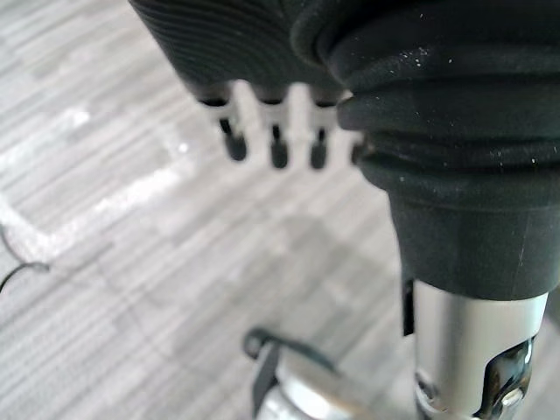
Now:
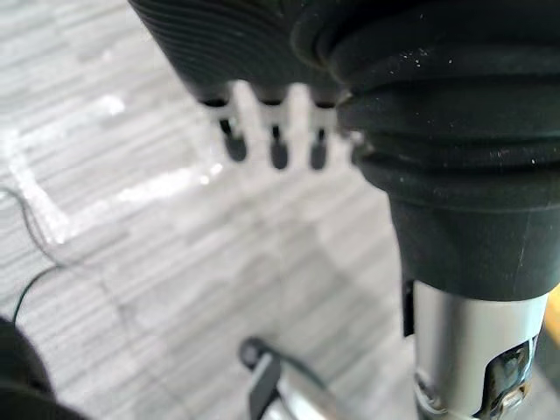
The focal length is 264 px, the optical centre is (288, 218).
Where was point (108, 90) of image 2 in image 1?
[69, 103]
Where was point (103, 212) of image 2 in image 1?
[83, 226]
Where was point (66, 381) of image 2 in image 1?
[73, 400]
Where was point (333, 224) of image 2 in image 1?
[320, 203]
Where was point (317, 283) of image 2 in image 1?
[312, 264]
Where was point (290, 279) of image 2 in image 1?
[284, 264]
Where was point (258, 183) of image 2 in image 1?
[238, 173]
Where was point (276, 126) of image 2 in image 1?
on the gripper
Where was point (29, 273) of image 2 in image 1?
[17, 299]
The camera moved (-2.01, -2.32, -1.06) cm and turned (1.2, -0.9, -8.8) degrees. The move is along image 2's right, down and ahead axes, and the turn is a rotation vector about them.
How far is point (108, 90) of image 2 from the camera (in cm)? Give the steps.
In image 1: (69, 103)
Lens distortion: small
Corrected for the turn = (69, 103) rotated by (-1.2, 0.9, 8.8) degrees = (97, 80)
Parallax in x = 97 - 108 = -11 px
Pixels from centre = 97 - 288 = -191 px
Depth = (focal length · move right - pixels from centre · move ahead) / parallax = (264 · (-2.01) - (-191) · (-1.06)) / (-11) = (-530.64 - 202.46) / (-11) = -733.1 / (-11) = 66.6 cm
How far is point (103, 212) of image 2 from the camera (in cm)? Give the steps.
In image 1: (83, 226)
Lens distortion: small
Corrected for the turn = (83, 226) rotated by (-1.2, 0.9, 8.8) degrees = (90, 201)
Parallax in x = 90 - 103 = -13 px
Pixels from centre = 90 - 288 = -198 px
Depth = (focal length · move right - pixels from centre · move ahead) / parallax = (264 · (-2.01) - (-198) · (-1.06)) / (-13) = (-530.64 - 209.88) / (-13) = -740.52 / (-13) = 57.0 cm
